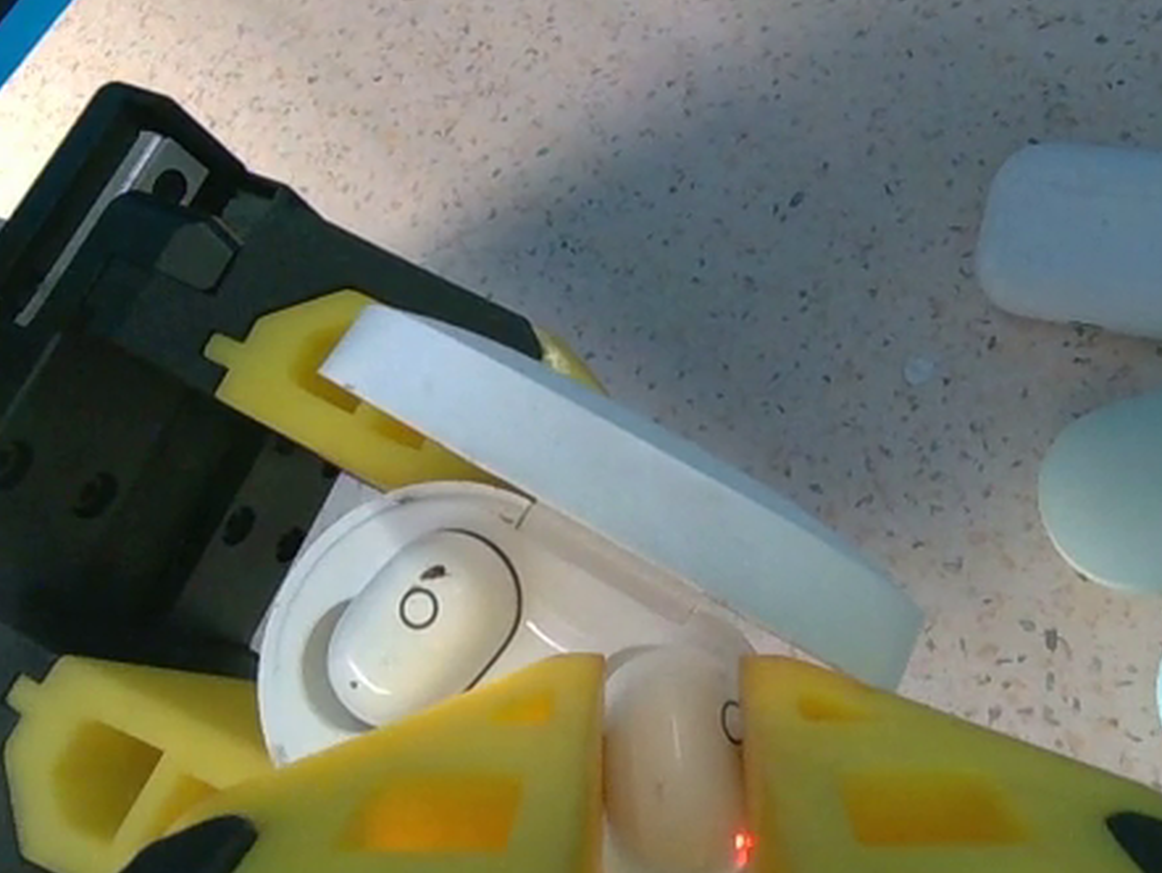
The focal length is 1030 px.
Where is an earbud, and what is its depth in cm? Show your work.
Location: (429, 624)
Endpoints: (346, 706), (500, 552)
Size in pixels = sqrt((500 - 346)^2 + (706 - 552)^2) = 218 px
Physical size: about 2.2 cm
Depth = focal length * physical size / size in pixels = 1030 * 2.2 / 218 = 10.4 cm
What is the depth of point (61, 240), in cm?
13.7
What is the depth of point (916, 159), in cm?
28.9
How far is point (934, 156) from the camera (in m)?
0.287
